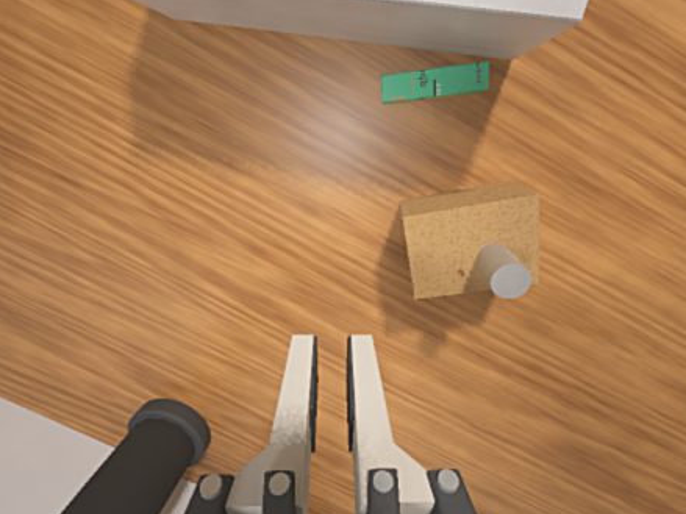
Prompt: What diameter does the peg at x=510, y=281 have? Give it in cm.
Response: 2.1

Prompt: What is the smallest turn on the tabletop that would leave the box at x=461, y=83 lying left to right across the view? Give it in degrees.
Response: 6

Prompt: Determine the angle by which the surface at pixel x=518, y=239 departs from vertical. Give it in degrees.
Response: 90

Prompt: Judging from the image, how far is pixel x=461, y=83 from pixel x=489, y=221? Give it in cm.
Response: 8.6

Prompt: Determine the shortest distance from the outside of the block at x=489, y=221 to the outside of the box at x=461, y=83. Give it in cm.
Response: 6.2

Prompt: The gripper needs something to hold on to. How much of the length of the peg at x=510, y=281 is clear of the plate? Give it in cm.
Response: 3.5

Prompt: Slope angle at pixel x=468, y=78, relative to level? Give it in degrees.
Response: 0

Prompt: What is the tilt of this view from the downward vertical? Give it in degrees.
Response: 22

